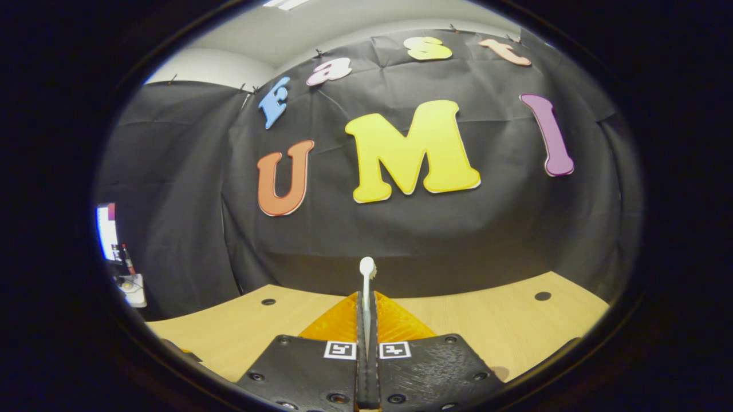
estimated depth of pixel [306, 190]: 609 mm
pixel [383, 84] to pixel [224, 218] straight line: 1045 mm
pixel [364, 121] camera distance: 530 mm
depth reading for pixel [386, 109]: 504 mm
pixel [471, 107]/pixel [224, 218] farther from lens: pixel [224, 218]
